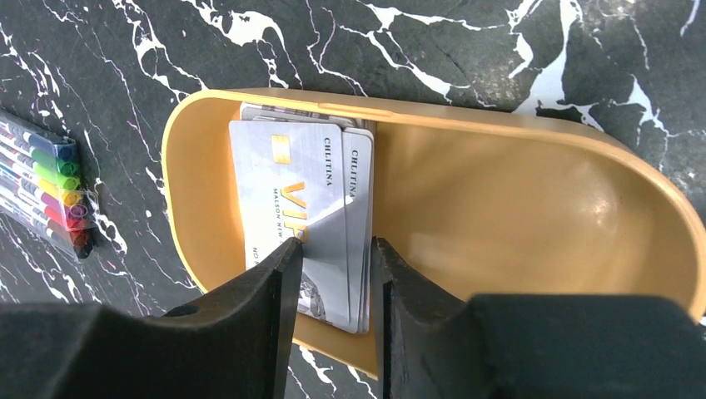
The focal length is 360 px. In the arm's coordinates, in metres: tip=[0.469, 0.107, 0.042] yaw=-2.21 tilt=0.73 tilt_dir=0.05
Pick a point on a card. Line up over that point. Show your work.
Card: at (287, 154)
Where the gripper would land: (334, 245)
Gap right in the picture ≈ -0.016 m
Gap up in the picture ≈ 0.038 m
Picture right, in the arm's axes = (cos(yaw), sin(yaw)) = (cos(-2.21), sin(-2.21)) = (-0.597, -0.803)
Picture up, in the arm's axes = (-sin(yaw), cos(yaw)) = (0.803, -0.597)
Move = gap right * picture right + gap up * picture up = -0.016 * (-0.597, -0.803) + 0.038 * (0.803, -0.597) = (0.040, -0.010) m
New position = tip + move = (0.469, 0.107) + (0.040, -0.010) = (0.509, 0.097) m
Distance to move = sqrt(0.040^2 + (-0.010)^2) = 0.041 m
Lined up before moving (within 0.02 m)? 0.041 >= 0.02, so no
